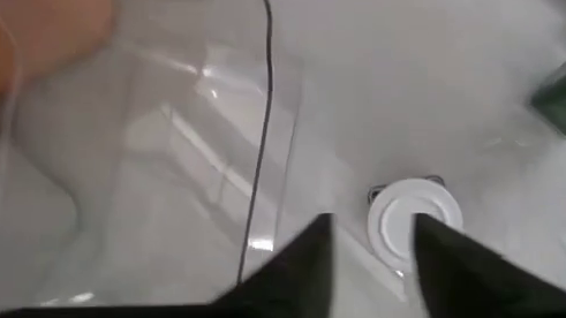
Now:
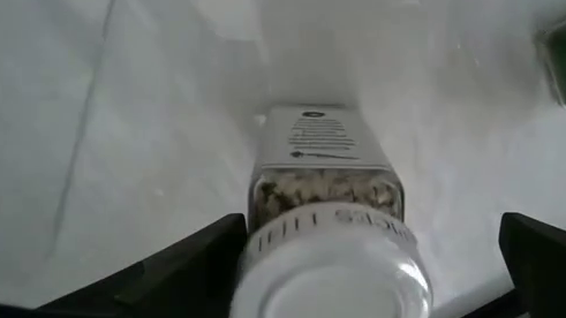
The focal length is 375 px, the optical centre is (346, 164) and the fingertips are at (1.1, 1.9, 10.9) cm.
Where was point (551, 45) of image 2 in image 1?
[536, 105]
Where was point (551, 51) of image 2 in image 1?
[537, 108]
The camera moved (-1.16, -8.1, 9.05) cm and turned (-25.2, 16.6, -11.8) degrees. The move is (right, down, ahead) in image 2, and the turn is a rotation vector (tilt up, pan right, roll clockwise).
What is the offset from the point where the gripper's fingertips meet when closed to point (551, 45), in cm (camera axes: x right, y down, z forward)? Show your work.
In image 1: (536, 105)
Lens distortion: small
With the camera's turn undone = (536, 105) rotated by (25.2, -16.6, 11.8) degrees = (457, -37)
Shift in x = 457 - 551 = -94 px
Pixels from centre = 457 - 346 = 111 px
Depth = (focal length * move right - pixels from centre * move ahead) / shift = (375 * (-1.16) - 111 * 9.05) / (-94) = (-435 - 1004.55) / (-94) = -1439.55 / (-94) = 15.3 cm
Right of the camera = (x - centre x) * depth / focal length = (551 - 346) * 15.3 / 375 = 8.4 cm
Down from the camera = (y - centre y) * depth / focal length = (45 - 164) * 15.3 / 375 = -4.9 cm
Offset = (right, down, depth) - fingertips = (8.4, -4.9, 15.3) - (1.1, 1.9, 10.9) = (7.3, -6.8, 4.4) cm
Would the fingertips close on that exact spot? no
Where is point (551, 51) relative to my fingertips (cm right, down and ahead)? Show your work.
In image 1: (537, 108)
Lens distortion: small
With the camera's turn undone = (537, 108) rotated by (25.2, -16.6, 11.8) degrees = (457, -33)
Shift in x = 457 - 551 = -94 px
Pixels from centre = 457 - 346 = 111 px
Depth = (focal length * move right - pixels from centre * move ahead) / shift = (375 * (-1.16) - 111 * 9.05) / (-94) = (-435 - 1004.55) / (-94) = -1439.55 / (-94) = 15.3 cm
Right of the camera: about 8.5 cm
Down from the camera: about -4.7 cm
Offset = (right, down, depth) - fingertips = (8.5, -4.7, 15.3) - (1.1, 1.9, 10.9) = (7.4, -6.6, 4.4) cm
Would the fingertips close on that exact spot? no
